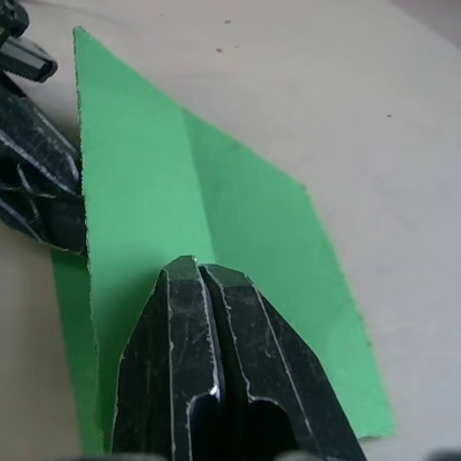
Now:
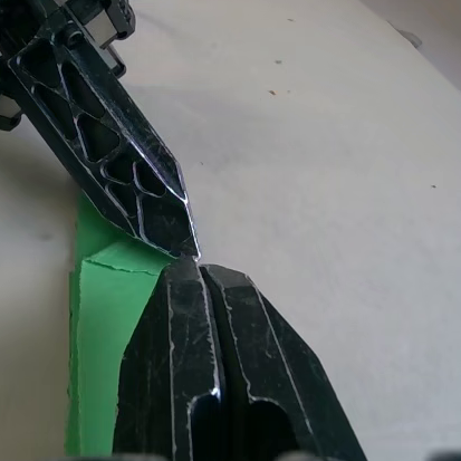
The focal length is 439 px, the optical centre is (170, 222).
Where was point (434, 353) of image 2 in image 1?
[404, 325]
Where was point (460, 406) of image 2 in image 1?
[432, 380]
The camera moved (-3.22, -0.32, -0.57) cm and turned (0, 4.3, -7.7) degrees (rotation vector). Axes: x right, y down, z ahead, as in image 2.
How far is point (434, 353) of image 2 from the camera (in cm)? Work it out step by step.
In image 1: (404, 325)
Lens distortion: small
With the camera's turn undone = (404, 325) rotated by (0, -4.3, 7.7) degrees = (348, 349)
Disparity in x = 348 - 434 = -86 px
Pixels from centre = 348 - 170 = 178 px
Depth = (focal length * move right - pixels from centre * move ahead) / disparity = (439 * (-3.22) - 178 * (-0.57)) / (-86) = (-1413.58 - (-101.46)) / (-86) = -1312.12 / (-86) = 15.3 cm
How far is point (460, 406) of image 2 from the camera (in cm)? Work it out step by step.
In image 1: (432, 380)
Lens distortion: too large to triangulate
Depth ≈ 13.8 cm
